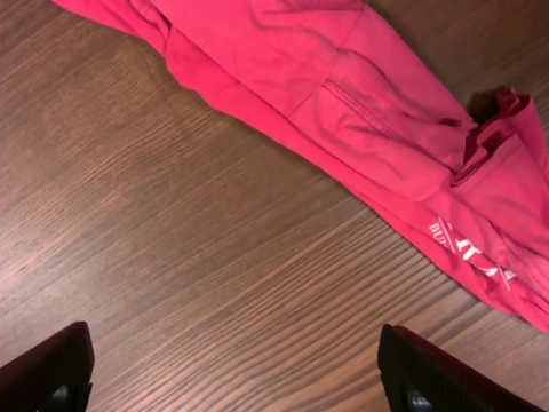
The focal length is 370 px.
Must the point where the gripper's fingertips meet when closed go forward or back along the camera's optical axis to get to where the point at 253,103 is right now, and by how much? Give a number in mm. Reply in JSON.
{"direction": "forward", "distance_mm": 188}

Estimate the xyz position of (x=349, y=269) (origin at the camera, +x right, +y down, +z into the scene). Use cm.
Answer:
(6.3, 5.4, 32.3)

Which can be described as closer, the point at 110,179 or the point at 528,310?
the point at 110,179

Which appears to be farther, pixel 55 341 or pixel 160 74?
pixel 160 74

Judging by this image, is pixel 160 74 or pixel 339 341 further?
pixel 339 341

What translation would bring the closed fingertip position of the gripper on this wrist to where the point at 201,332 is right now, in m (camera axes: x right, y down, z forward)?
(-0.055, 0.075, 0.224)

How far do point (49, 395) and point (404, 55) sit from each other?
11.75 inches

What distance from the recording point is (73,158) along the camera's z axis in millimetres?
289

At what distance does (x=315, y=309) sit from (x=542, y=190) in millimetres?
200

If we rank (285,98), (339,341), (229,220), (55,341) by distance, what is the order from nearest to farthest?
(55,341), (285,98), (229,220), (339,341)

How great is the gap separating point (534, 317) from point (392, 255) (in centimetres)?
13.1

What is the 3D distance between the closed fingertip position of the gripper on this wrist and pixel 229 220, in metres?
0.217

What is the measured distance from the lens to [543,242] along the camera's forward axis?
0.310m

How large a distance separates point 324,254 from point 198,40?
0.196 meters

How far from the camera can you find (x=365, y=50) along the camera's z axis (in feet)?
0.920

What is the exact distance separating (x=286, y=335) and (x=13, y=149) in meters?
0.277

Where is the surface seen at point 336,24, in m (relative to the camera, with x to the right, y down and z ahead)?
(0.045, -0.131, 0.272)

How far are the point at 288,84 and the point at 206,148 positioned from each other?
82 millimetres

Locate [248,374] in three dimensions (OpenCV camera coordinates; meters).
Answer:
(-0.023, 0.149, 0.327)

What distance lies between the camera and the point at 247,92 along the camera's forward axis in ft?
0.920

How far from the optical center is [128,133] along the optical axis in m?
0.291

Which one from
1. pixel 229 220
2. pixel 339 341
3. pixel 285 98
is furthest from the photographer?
pixel 339 341

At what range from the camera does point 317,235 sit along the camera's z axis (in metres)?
0.316

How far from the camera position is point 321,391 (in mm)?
335

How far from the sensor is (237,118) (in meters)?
0.297

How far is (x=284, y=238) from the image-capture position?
31.4 centimetres

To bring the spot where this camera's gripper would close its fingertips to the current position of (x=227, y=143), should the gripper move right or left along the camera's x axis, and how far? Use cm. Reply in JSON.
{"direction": "left", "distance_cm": 3.1}
